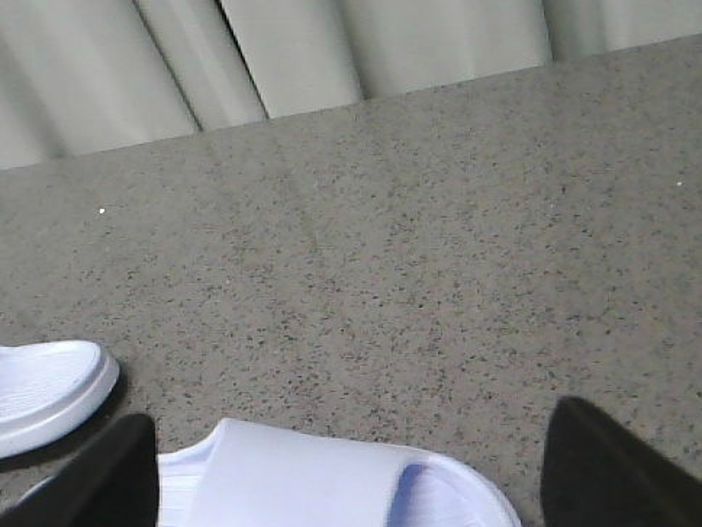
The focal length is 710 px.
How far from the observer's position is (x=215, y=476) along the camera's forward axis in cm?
27.4

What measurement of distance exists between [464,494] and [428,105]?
1.292 feet

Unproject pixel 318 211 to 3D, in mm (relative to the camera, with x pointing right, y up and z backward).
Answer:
(-24, 38, -521)

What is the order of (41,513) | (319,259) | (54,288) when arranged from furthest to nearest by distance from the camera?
(54,288), (319,259), (41,513)

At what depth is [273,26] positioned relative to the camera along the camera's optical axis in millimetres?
619

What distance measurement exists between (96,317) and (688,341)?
37.3cm

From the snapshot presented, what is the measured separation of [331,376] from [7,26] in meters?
0.540

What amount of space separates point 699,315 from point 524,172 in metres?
0.171

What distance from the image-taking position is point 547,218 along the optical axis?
435 mm

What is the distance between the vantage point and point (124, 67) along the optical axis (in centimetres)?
67.6

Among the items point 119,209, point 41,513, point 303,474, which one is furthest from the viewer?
point 119,209

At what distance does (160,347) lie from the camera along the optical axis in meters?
0.449

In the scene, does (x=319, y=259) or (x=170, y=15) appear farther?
(x=170, y=15)

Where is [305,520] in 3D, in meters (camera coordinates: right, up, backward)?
(-0.017, -0.094, -0.261)

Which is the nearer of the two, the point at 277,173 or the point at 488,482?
the point at 488,482

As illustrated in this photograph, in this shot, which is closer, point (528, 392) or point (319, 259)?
point (528, 392)

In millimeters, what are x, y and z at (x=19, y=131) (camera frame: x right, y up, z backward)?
(-347, 138, -750)

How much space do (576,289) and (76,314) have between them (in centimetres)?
34.2

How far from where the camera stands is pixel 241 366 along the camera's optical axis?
0.411m

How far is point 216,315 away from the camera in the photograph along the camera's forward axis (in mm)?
457

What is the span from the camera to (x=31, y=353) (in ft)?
1.435

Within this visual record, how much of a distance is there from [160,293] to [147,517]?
40.2 centimetres

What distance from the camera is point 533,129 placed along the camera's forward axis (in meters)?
0.521
